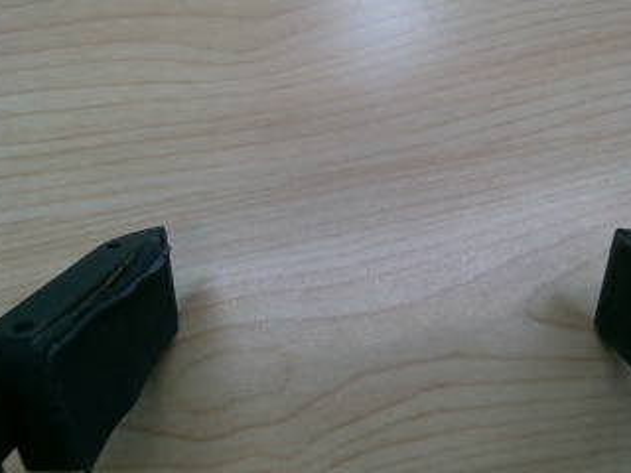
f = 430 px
Input: How far off is the spot at pixel column 265, row 424 from whoever took this picture? Answer in a sentence.
Output: By my estimate, the spot at pixel column 265, row 424 is 0.090 m from the camera.
Input: Estimate how far from the lens the spot at pixel column 426, row 168 is. Answer in a sentence.
Output: Looking through the camera, the spot at pixel column 426, row 168 is about 0.112 m away.
Input: Guess how far the spot at pixel column 336, row 302 is from the lens. Answer in a sentence.
Output: The scene depth at the spot at pixel column 336, row 302 is 0.099 m.
Input: camera to the spot at pixel column 286, row 452 distance pls
Answer in a sentence.
Output: The camera is separated from the spot at pixel column 286, row 452 by 0.087 m.
Input: Estimate the distance between the camera and the spot at pixel column 219, row 406. Answer in a sentence.
Output: From the viewpoint of this photo, the spot at pixel column 219, row 406 is 0.092 m away.
Input: Please report the distance between the lens and the spot at pixel column 338, row 288. Answer in a sentence.
Output: The picture puts the spot at pixel column 338, row 288 at a depth of 0.101 m.
Input: depth of the spot at pixel column 622, row 412
Answer in a sentence.
Output: The spot at pixel column 622, row 412 is at a depth of 0.085 m.
